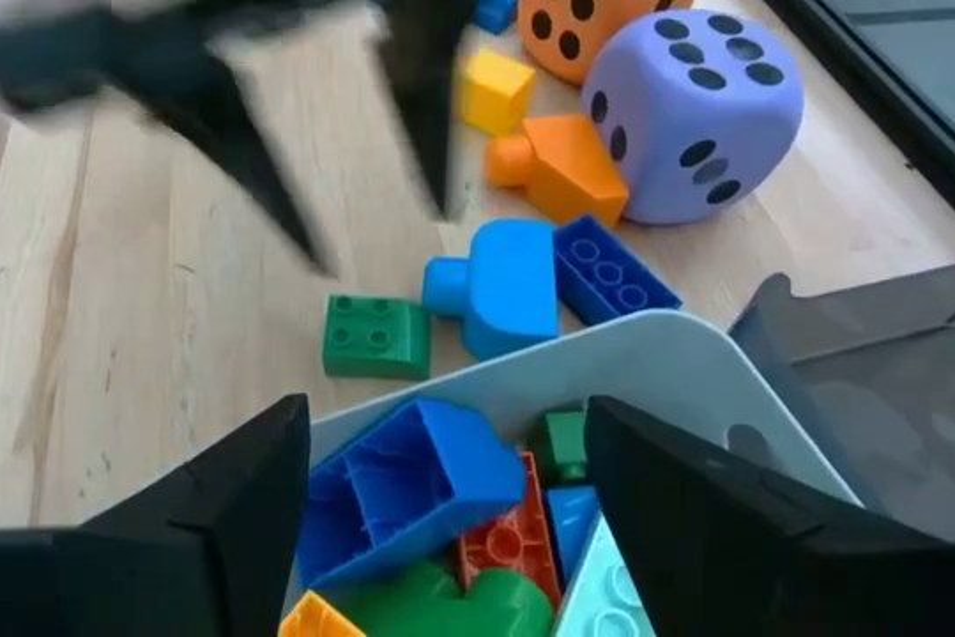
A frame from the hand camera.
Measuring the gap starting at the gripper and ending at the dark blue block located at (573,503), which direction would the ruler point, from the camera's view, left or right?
right
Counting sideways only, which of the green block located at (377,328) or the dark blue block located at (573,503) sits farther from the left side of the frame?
the dark blue block
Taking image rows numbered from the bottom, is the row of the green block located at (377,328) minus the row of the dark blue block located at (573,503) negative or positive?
positive
